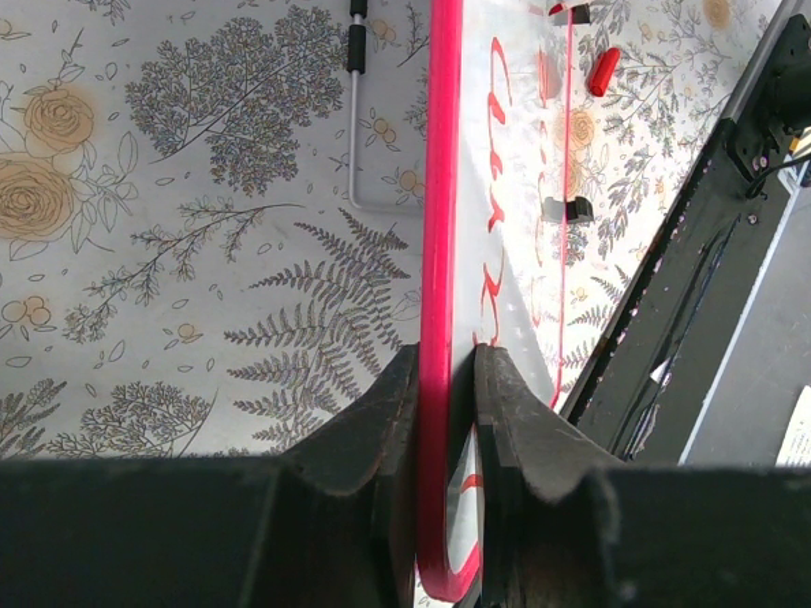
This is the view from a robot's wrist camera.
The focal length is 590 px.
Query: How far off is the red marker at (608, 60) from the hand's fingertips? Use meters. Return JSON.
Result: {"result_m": 0.379}
